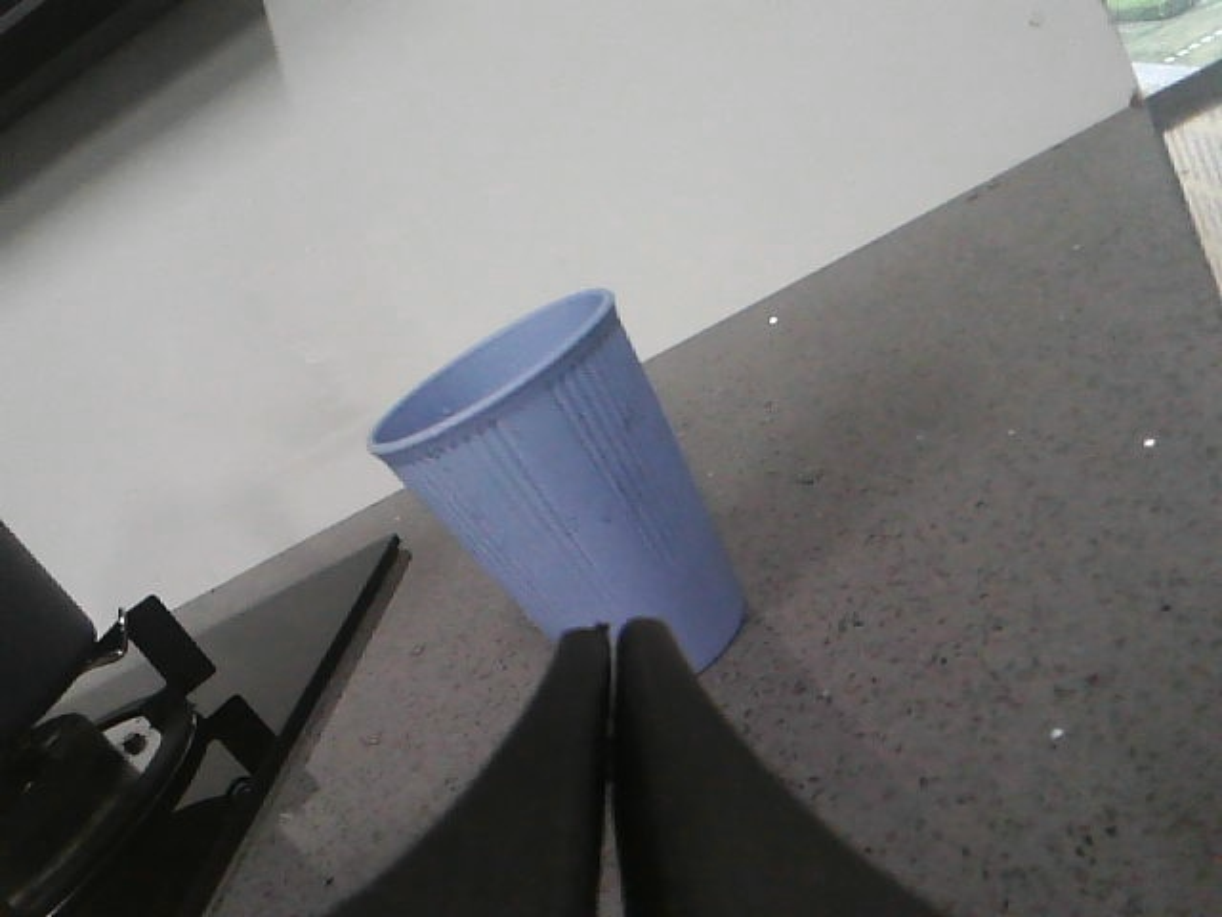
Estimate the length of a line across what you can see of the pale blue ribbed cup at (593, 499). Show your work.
Real size ~ 6.5 cm
Opposite edges: (473, 552), (685, 460)
Apparent size = sqrt((685 - 473)**2 + (552 - 460)**2) = 231 px
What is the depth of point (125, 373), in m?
0.61
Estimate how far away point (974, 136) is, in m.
0.53
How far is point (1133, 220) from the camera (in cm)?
38.7
